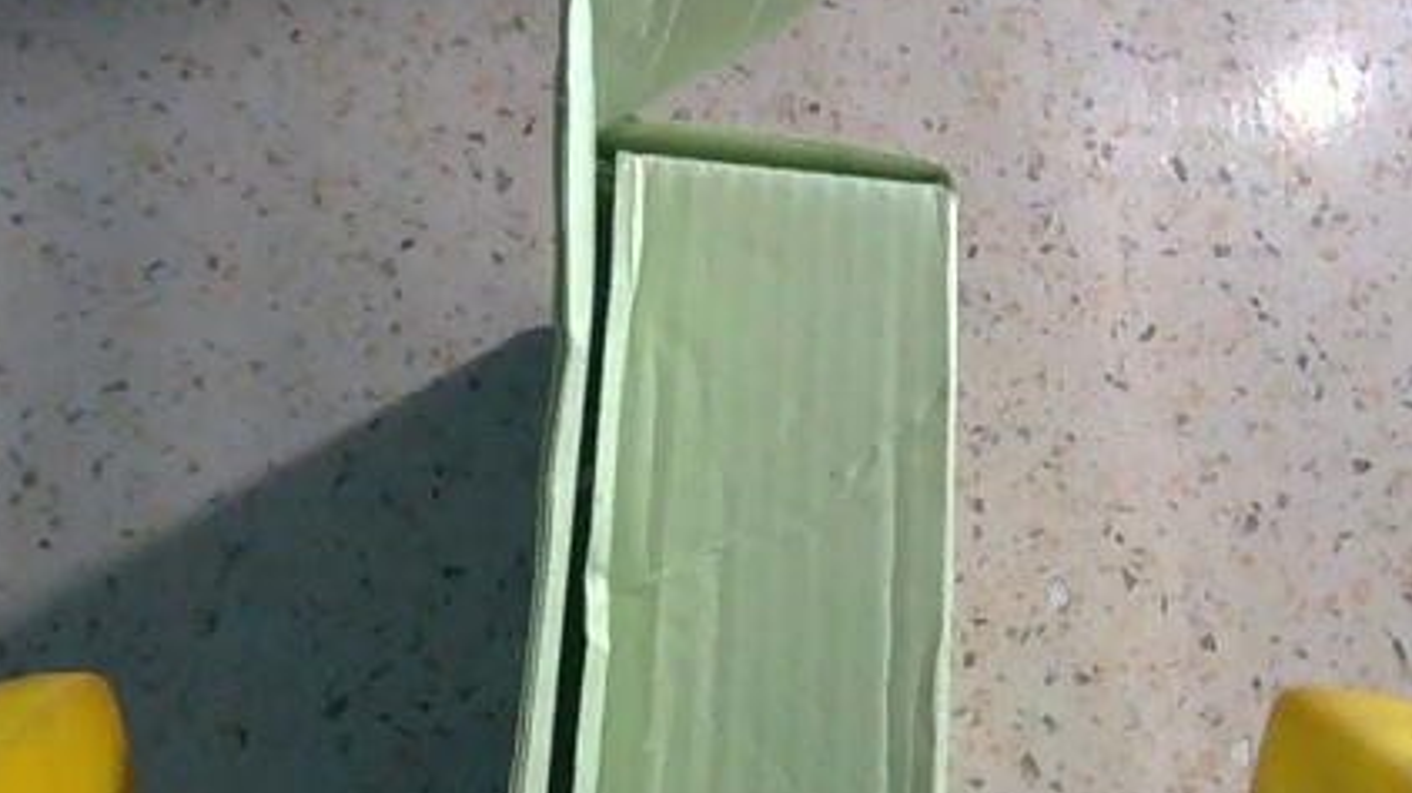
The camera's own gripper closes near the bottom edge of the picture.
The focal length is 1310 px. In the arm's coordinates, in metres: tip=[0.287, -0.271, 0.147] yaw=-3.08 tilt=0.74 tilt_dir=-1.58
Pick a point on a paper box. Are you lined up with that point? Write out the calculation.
Paper box: at (771, 587)
Where the gripper would land if lowered vertically: (667, 731)
Gap right in the image ≈ 0.011 m
Gap up in the image ≈ 0.013 m
Image right, in the arm's axes = (cos(yaw), sin(yaw)) = (cos(-3.08), sin(-3.08)) = (-0.998, -0.062)
Image up, in the arm's axes = (-sin(yaw), cos(yaw)) = (0.062, -0.998)
Move = gap right × image right + gap up × image up = 0.011 × (-0.998, -0.062) + 0.013 × (0.062, -0.998) = (-0.010, -0.014) m
New position = tip + move = (0.287, -0.271) + (-0.010, -0.014) = (0.277, -0.285) m
Distance to move = √((-0.010)² + (-0.014)²) = 0.017 m
Lined up (within 0.02 m)? 0.017 < 0.02, so yes
